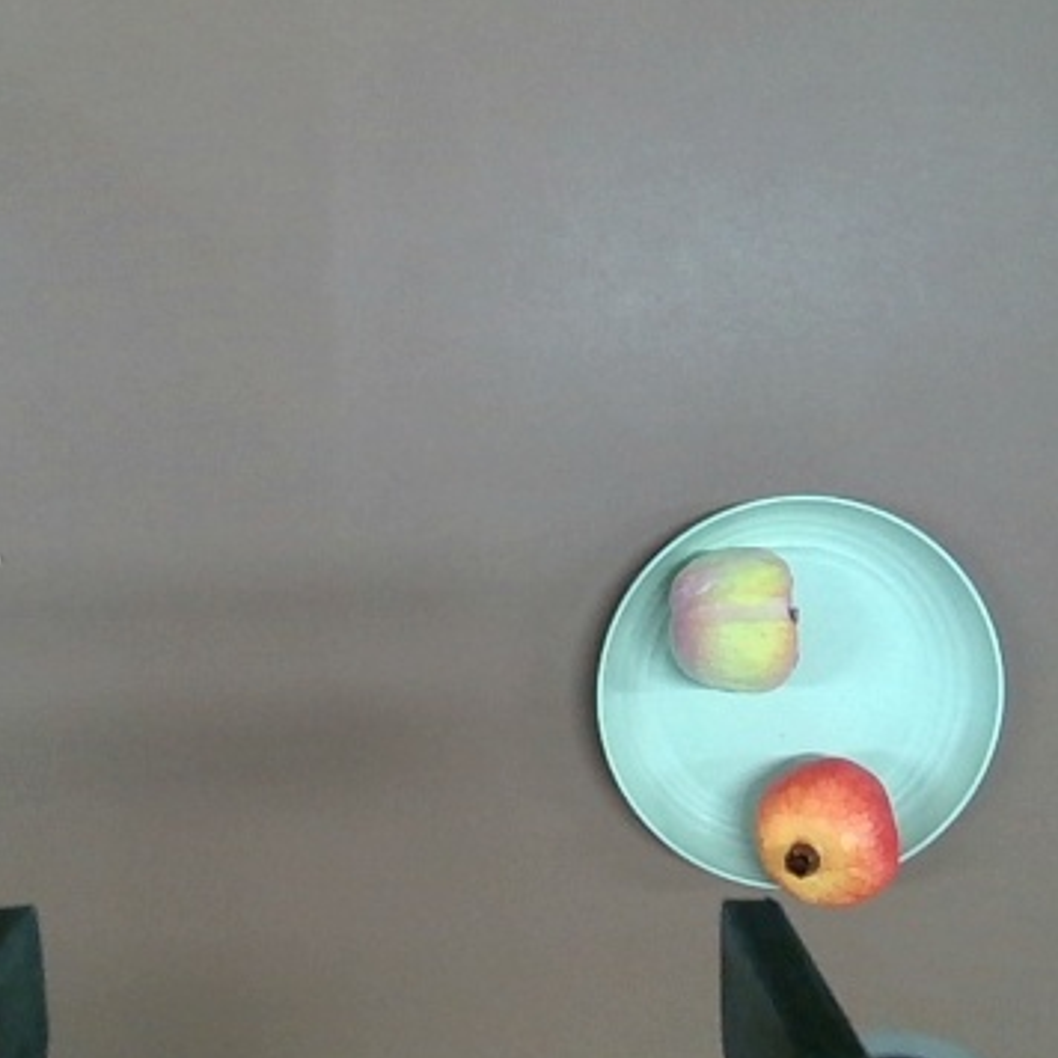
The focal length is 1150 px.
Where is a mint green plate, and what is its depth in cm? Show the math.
Location: (899, 690)
Endpoints: (602, 729), (997, 643)
Span in pixels = √((997 - 602)² + (729 - 643)²) = 404 px
True span ≈ 22.2 cm
Depth = focal length · true span / span in pixels = 1150 · 22.2 / 404 = 63.2 cm
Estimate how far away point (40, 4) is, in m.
0.645
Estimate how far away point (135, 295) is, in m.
0.659
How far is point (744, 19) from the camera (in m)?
0.623
